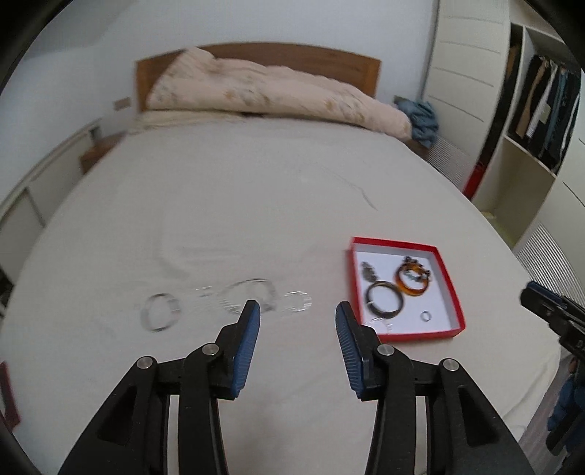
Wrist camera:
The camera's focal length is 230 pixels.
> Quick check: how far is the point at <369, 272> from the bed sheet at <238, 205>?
I'd say 335 millimeters.
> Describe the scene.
A bed with a pale sheet fills most of the view, with a wooden headboard and a bundled patterned cover at the far end. A shallow red box with a white inside holds bracelet-like loops and small items, and more loops and small objects lie on the sheet. Black gripper fingers reach in from the bottom, and an open wardrobe with hanging clothes is at the upper right.
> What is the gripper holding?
The gripper isn't holding anything.
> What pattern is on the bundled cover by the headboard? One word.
Floral
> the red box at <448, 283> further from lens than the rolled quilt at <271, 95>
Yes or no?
no
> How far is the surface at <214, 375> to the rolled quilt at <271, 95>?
Somewhere around 1270 millimeters.
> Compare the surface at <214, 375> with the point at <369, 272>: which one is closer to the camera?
The surface at <214, 375> is closer.
